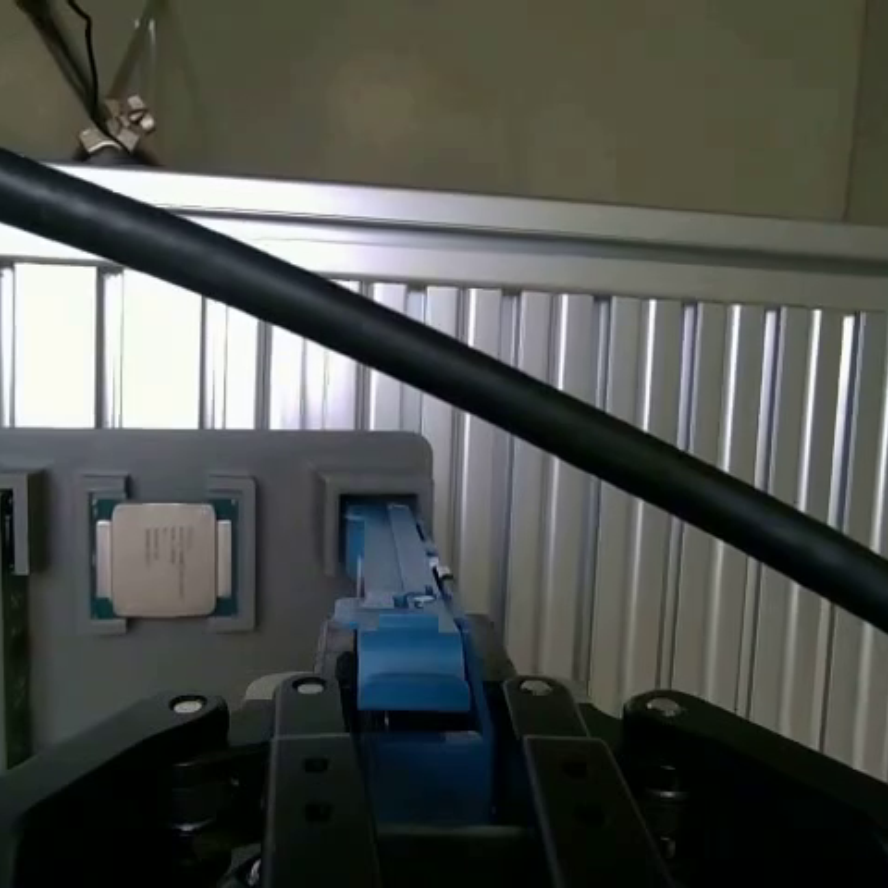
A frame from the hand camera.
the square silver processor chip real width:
38 millimeters
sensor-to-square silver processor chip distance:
266 millimeters
